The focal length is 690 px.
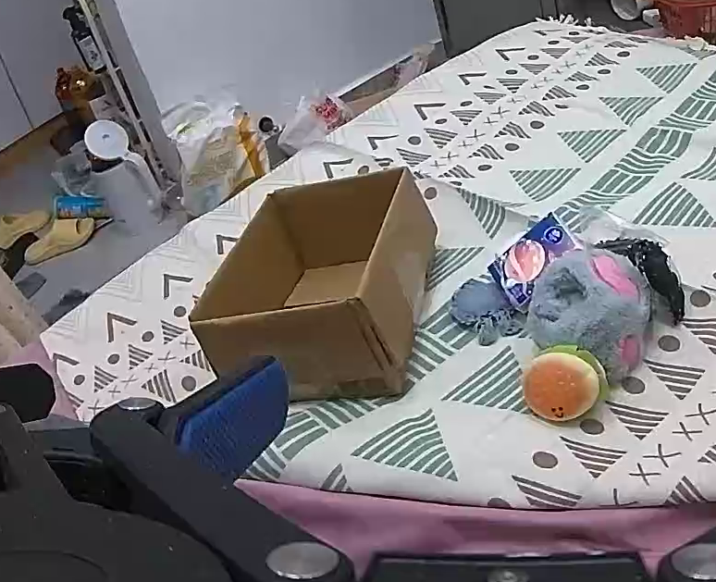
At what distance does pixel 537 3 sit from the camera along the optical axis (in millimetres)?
1673

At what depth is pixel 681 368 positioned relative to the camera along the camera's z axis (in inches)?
18.47

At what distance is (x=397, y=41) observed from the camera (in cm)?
199.4

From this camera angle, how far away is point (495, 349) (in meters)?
0.55

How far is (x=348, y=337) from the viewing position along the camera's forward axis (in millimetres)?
508

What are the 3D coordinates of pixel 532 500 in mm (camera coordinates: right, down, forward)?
(108, 139, 429)

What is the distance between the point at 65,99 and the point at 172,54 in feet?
3.50

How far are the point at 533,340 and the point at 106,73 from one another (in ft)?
5.79

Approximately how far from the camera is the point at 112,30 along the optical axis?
5.396 feet

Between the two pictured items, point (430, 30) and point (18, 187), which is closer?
point (430, 30)

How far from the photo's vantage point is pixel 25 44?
2.46m

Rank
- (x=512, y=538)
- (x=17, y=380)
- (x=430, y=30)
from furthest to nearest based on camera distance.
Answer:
(x=430, y=30) > (x=512, y=538) > (x=17, y=380)

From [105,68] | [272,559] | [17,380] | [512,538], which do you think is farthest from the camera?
[105,68]

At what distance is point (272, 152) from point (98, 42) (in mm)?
619

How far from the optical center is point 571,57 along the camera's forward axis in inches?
34.73

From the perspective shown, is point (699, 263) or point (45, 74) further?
point (45, 74)

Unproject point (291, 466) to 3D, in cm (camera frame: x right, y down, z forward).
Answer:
(-5.3, 13.1, 50.7)

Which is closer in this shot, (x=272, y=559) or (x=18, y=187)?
(x=272, y=559)

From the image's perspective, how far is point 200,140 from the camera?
5.219 feet

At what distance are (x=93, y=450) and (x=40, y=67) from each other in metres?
2.91

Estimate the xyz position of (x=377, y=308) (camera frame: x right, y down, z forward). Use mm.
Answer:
(15, 13, 516)

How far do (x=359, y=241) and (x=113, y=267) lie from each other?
1.27 metres

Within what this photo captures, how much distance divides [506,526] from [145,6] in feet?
5.05
